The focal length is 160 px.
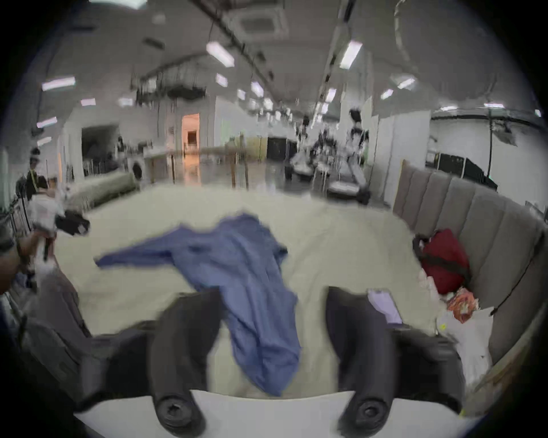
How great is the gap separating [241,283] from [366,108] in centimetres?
405.2

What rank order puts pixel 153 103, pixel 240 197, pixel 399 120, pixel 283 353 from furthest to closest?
pixel 153 103 > pixel 399 120 > pixel 240 197 > pixel 283 353

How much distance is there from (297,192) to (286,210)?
226.3 centimetres

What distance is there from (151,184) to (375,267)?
3148 mm

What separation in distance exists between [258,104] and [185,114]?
368.8 cm

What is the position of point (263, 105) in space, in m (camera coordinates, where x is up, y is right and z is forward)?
(5.768, -0.568, 6.911)

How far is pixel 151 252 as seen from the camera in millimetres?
414

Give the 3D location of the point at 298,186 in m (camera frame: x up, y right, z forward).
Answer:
(0.715, 0.538, 3.483)

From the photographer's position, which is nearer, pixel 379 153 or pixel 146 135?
pixel 379 153

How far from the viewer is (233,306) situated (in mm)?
305

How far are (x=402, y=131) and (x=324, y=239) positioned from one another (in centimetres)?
299.2

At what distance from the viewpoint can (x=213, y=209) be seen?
79.8cm

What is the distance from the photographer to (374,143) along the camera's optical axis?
3213mm

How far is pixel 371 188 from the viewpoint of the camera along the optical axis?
336.5 cm

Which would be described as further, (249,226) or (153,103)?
(153,103)

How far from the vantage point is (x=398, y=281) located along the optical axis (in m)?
0.376

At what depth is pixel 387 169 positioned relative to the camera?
2.619 m

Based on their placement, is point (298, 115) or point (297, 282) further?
point (298, 115)

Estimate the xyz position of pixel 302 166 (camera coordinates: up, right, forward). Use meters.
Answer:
(1.271, 0.675, 3.748)

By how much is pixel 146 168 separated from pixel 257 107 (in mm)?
6989

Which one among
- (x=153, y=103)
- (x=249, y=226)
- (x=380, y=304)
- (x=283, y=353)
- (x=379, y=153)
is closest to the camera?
(x=283, y=353)

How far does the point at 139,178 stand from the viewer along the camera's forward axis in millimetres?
2210

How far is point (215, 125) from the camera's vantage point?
6184 millimetres
